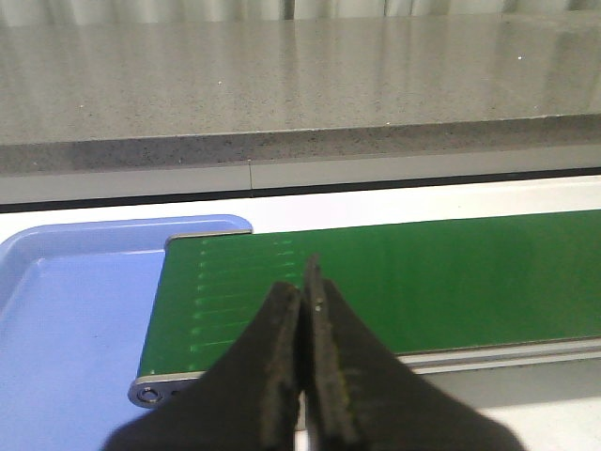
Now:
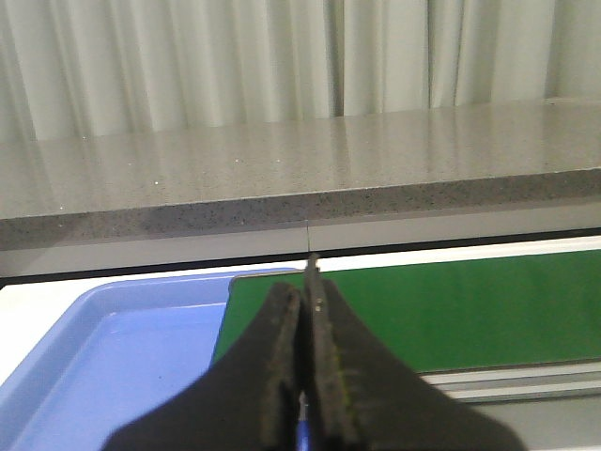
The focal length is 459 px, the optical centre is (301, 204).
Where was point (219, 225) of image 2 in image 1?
[154, 163]
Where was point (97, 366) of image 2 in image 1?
[27, 323]
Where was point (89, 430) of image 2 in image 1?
[23, 398]
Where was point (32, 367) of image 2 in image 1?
out of view
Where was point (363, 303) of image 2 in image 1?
[302, 273]
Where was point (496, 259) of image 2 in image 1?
[433, 223]
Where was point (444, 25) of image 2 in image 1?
out of view
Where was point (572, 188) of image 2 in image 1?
[514, 136]
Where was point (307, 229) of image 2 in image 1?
[248, 168]
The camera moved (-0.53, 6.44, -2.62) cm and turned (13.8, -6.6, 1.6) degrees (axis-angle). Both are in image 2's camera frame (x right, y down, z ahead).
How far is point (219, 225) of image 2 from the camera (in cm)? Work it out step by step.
Same point in image 1: (154, 163)
Lens distortion: small
Without the rotation = (154, 163) rotated by (-13.8, 6.6, -1.6) degrees = (210, 277)
Shift in y = 277 − 225 = 52 px
Pixels from centre = 277 − 204 = 73 px
Depth = (focal length × move down − pixels from centre × move ahead) / shift = (459 × 6.44 − 73 × (-2.62)) / 52 = (2955.96 − (-191.26)) / 52 = 3147.22 / 52 = 60.5 cm
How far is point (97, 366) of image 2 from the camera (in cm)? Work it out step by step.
Same point in image 1: (27, 323)
Lens distortion: small
Without the rotation = (27, 323) rotated by (-13.8, 6.6, -1.6) degrees = (77, 447)
Shift in y = 447 − 366 = 81 px
Pixels from centre = 447 − 204 = 243 px
Depth = (focal length × move down − pixels from centre × move ahead) / shift = (459 × 6.44 − 243 × (-2.62)) / 81 = (2955.96 − (-636.66)) / 81 = 3592.62 / 81 = 44.4 cm
